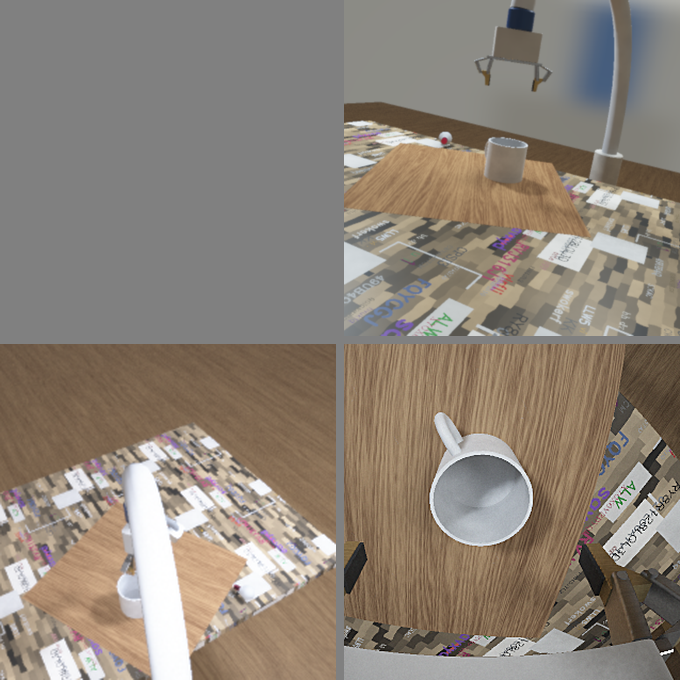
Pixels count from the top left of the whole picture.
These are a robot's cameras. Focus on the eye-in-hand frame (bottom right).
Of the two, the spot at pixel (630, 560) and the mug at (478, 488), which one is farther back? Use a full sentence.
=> Between the spot at pixel (630, 560) and the mug at (478, 488), the greater distance from the camera belongs to the spot at pixel (630, 560).
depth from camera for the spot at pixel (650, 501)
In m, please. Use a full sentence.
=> In this image, the depth of the spot at pixel (650, 501) is roughly 0.357 m.
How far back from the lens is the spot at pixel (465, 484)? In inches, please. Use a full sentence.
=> The spot at pixel (465, 484) lies at roughly 12.2 in from the camera.
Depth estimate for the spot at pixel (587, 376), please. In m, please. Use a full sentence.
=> In this image, the depth of the spot at pixel (587, 376) is roughly 0.277 m.
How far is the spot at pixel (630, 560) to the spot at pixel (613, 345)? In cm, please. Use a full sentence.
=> The Euclidean distance from the spot at pixel (630, 560) to the spot at pixel (613, 345) measures 29.5 cm.
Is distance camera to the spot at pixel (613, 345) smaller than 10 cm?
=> Nope.
